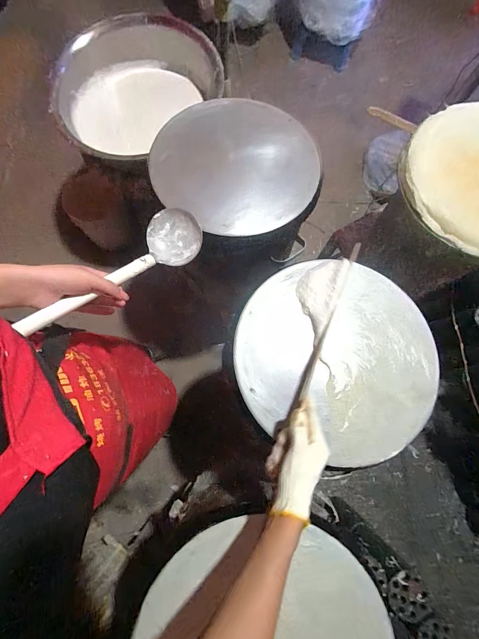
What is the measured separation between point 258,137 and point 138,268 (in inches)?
16.72

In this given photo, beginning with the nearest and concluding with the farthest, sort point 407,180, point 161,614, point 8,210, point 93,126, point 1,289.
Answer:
point 1,289 → point 161,614 → point 407,180 → point 93,126 → point 8,210

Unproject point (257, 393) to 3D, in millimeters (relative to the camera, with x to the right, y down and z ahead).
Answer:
(31, 129, 511)

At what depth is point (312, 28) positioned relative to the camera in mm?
1685

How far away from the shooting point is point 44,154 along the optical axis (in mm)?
1466

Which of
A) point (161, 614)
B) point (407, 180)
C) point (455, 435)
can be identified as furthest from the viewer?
point (455, 435)

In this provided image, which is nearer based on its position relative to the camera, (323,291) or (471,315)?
(323,291)

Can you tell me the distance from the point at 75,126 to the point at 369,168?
4.649 ft

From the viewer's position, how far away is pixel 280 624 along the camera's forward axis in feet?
1.818

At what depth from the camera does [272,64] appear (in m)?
1.832

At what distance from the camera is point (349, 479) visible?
4.029 feet

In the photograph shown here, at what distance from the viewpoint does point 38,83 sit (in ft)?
5.629

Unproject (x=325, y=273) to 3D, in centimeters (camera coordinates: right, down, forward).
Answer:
(16.5, -8.9, 55.6)

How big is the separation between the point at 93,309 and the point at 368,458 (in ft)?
1.679

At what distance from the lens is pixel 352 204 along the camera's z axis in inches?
62.81

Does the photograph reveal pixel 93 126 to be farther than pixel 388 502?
No

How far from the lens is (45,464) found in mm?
214

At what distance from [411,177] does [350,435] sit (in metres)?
0.550

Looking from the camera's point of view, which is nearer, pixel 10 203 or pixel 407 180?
pixel 407 180

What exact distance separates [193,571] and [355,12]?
243.6cm

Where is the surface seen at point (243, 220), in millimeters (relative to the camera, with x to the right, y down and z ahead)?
(7, -207, 606)

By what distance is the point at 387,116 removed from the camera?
679mm

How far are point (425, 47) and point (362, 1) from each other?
1.750ft
